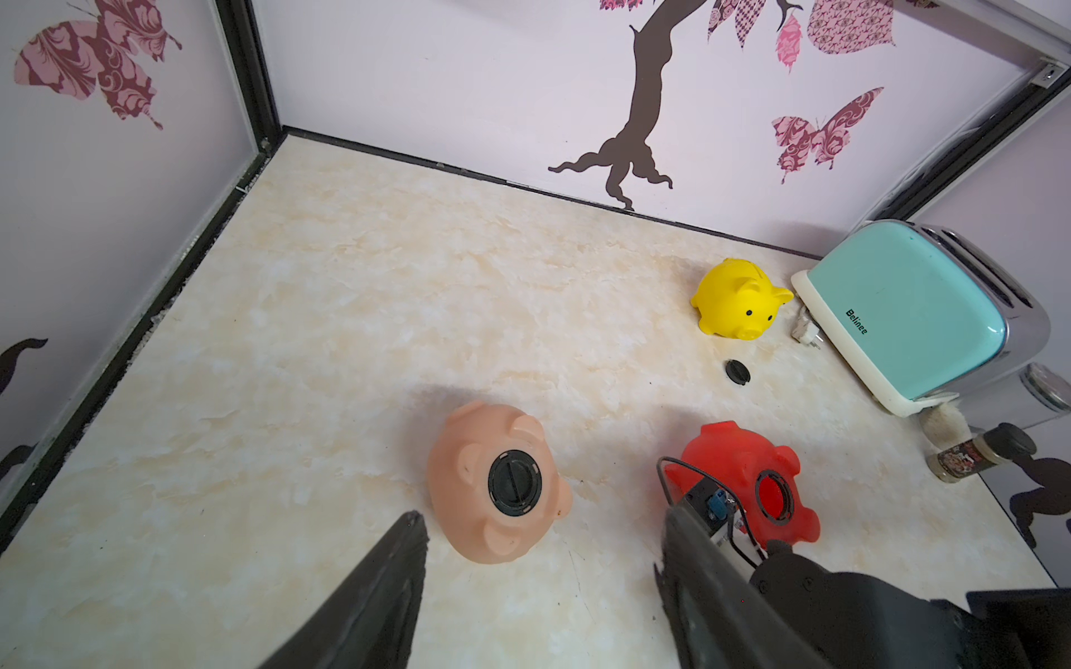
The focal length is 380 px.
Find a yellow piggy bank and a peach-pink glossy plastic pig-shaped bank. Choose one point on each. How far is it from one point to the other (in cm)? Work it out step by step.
Yellow piggy bank: pixel (738, 300), depth ≈ 52.4 cm
Peach-pink glossy plastic pig-shaped bank: pixel (500, 491), depth ≈ 27.7 cm
Difference across the image ≈ 33.9 cm
Depth difference = 52.4 - 27.7 = 24.7 cm
Total distance = sqrt(difference across the image^2 + depth difference^2) = sqrt(33.9^2 + 24.7^2) = 41.9 cm
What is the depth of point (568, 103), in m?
0.619
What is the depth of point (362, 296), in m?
0.450
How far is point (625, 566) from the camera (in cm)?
36.1
